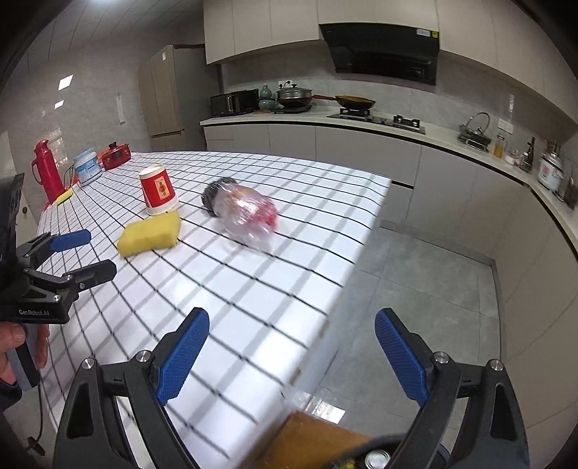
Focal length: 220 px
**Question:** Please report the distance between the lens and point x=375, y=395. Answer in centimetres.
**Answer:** It's about 80 centimeters away.

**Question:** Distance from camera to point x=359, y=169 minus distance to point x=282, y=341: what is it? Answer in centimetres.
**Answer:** 133 centimeters farther.

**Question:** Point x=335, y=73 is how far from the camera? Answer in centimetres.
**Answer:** 152 centimeters from the camera.

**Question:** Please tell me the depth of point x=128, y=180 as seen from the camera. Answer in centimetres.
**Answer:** Looks like 55 centimeters.

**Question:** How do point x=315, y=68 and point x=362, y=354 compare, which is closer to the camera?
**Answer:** The nearer one is point x=362, y=354.

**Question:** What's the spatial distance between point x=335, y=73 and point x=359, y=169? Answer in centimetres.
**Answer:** Close to 100 centimeters.

